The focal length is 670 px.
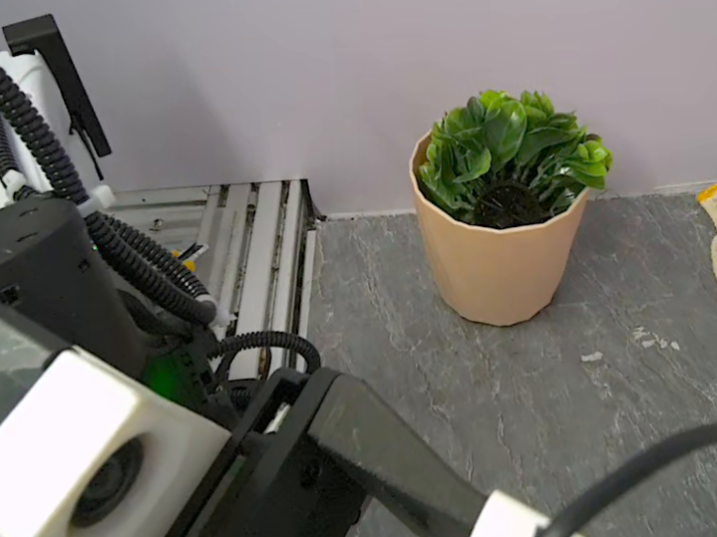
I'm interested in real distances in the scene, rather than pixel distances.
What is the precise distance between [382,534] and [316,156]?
1.114 ft

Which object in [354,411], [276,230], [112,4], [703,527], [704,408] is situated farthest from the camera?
[276,230]

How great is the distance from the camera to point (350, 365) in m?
0.55

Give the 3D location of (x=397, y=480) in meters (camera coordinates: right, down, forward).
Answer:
(0.012, 0.053, 0.188)

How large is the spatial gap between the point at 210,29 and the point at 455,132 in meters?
0.24

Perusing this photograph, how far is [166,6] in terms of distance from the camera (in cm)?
55.9

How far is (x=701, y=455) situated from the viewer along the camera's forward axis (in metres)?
0.46

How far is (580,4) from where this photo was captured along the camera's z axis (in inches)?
20.94

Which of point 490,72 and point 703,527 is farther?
point 490,72

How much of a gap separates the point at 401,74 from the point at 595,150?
209mm

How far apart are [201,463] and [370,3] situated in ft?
1.42

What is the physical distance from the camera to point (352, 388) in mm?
203

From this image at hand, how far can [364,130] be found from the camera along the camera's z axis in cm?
63.7

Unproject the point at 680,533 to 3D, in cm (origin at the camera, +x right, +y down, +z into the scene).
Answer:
(21.3, 16.2, 43.0)

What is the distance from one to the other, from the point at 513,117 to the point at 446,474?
314 mm

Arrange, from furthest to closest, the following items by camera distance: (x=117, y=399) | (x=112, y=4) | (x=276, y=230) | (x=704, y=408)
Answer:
1. (x=276, y=230)
2. (x=112, y=4)
3. (x=704, y=408)
4. (x=117, y=399)

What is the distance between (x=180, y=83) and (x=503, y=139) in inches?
12.03

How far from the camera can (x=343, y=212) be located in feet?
2.34

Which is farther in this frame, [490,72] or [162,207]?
[162,207]

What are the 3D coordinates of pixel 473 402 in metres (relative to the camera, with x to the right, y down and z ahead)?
(0.090, 0.093, 0.511)

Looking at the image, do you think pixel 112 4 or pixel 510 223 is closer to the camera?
pixel 510 223

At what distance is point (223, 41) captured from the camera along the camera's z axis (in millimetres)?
578

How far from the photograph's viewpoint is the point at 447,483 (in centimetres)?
18.4
